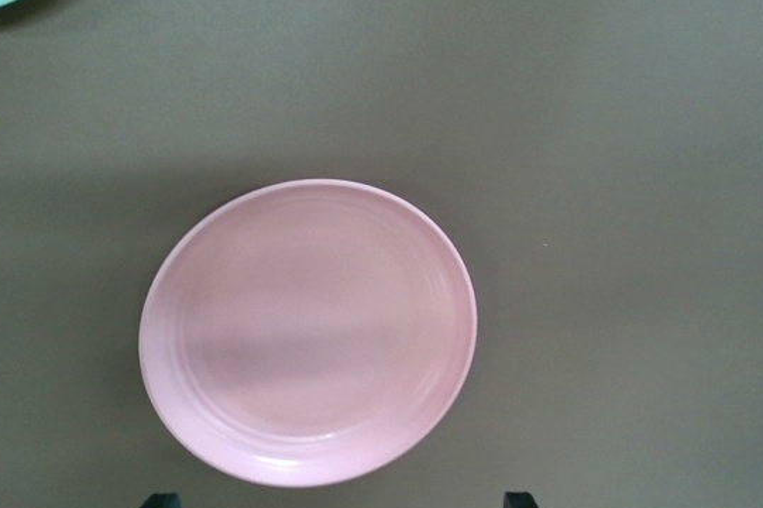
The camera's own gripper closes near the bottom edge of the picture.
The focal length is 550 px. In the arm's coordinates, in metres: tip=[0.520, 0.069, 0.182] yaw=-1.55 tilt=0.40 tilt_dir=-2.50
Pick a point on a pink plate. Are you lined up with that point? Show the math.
Pink plate: pixel (306, 332)
Spot straight below the gripper: (287, 285)
Gap right in the picture ≈ 0.009 m
Gap up in the picture ≈ -0.032 m
Picture right, in the arm's axes = (cos(yaw), sin(yaw)) = (cos(-1.55), sin(-1.55)) = (0.021, -1.000)
Picture up, in the arm's axes = (-sin(yaw), cos(yaw)) = (1.000, 0.021)
Move = gap right · picture right + gap up · picture up = 0.009 · (0.021, -1.000) + (-0.032) · (1.000, 0.021) = (-0.032, -0.010) m
Target = tip + move = (0.520, 0.069) + (-0.032, -0.010) = (0.488, 0.059) m
Length of the move = √((-0.032)² + (-0.010)²) = 0.034 m
Lined up (within 0.02 m)? 0.034 ≥ 0.02, so no
